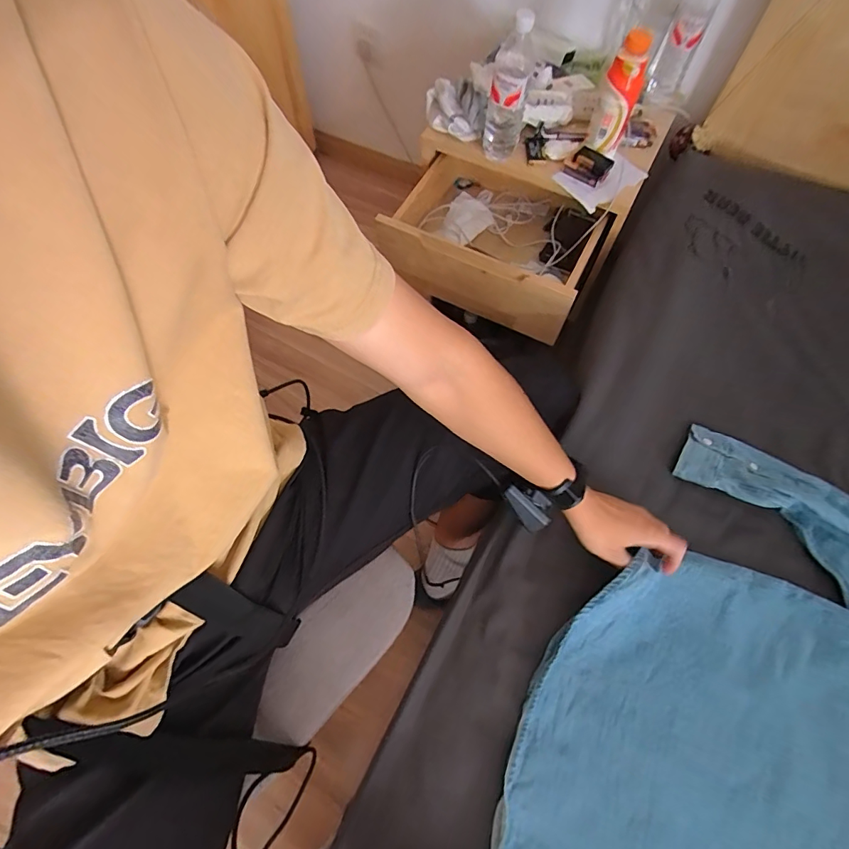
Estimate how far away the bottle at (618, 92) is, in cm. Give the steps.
Edge pixels: (645, 28), (594, 150)
True span ≈ 23.8 cm
Span in the image = √((645 - 594)² + (150 - 28)²) = 132 px
Focal length ≈ 450 px
Distance from the camera = focal length · true span / span in the image = 450 · 23.8 / 132 = 81.1 cm
